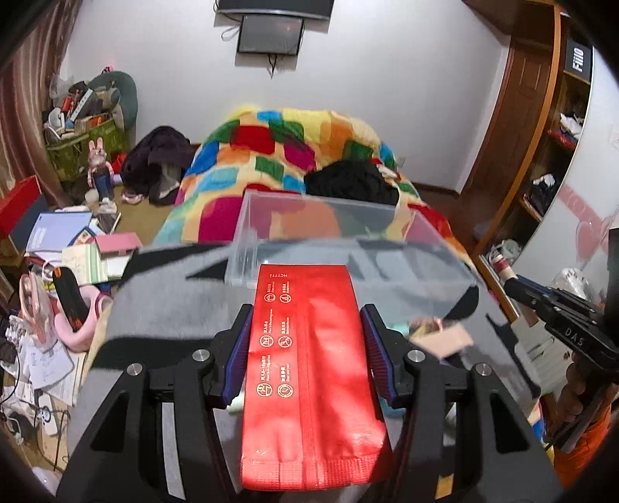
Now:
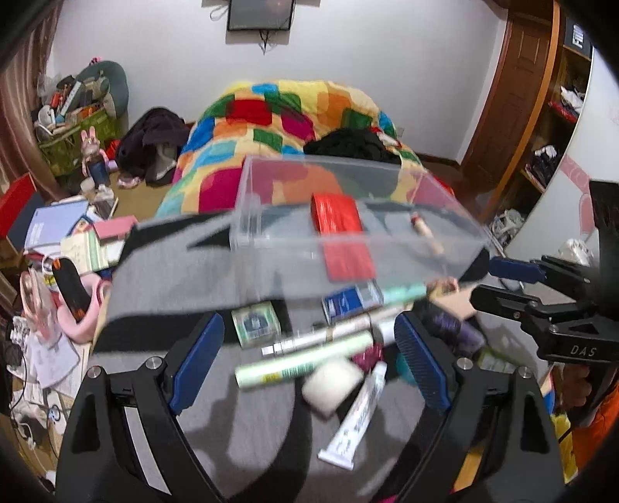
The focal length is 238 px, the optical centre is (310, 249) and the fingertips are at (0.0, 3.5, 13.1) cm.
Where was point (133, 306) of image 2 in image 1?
[132, 327]
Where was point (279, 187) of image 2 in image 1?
[278, 219]
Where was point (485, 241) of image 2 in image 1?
[472, 279]
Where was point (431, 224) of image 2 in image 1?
[421, 263]
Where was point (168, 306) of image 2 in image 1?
[164, 331]
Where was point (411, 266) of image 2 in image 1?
[397, 304]
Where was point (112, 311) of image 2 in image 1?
[111, 330]
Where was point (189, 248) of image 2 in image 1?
[187, 278]
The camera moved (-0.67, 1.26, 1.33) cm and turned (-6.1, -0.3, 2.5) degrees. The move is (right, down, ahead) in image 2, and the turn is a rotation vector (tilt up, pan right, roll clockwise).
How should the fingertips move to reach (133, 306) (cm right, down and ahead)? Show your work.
Same point in image 1: (132, 327)
Lens distortion: too large to triangulate
Estimated depth ≈ 17.2 cm
Right of the camera ≈ -16.4 cm
Down from the camera ≈ 5.3 cm
Offset = (right, down, depth) − fingertips = (-16.4, 5.3, 17.2) − (0.0, 3.5, 13.1) = (-16.4, 1.8, 4.1) cm
Between the fingers? no
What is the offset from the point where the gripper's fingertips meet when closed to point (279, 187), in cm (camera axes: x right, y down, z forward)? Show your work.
Same point in image 1: (278, 219)
Lens distortion: small
With the camera's turn undone = (278, 219) rotated by (6.1, 0.3, -2.5) degrees = (277, 194)
Parallax in y = 194 − 187 = 7 px, too small to triangulate
Estimated depth ≈ 30.2 cm
Right of the camera ≈ -3.9 cm
Down from the camera ≈ -8.1 cm
Offset = (right, down, depth) − fingertips = (-3.9, -8.1, 30.2) − (0.0, 3.5, 13.1) = (-3.9, -11.6, 17.1) cm
Between the fingers? no
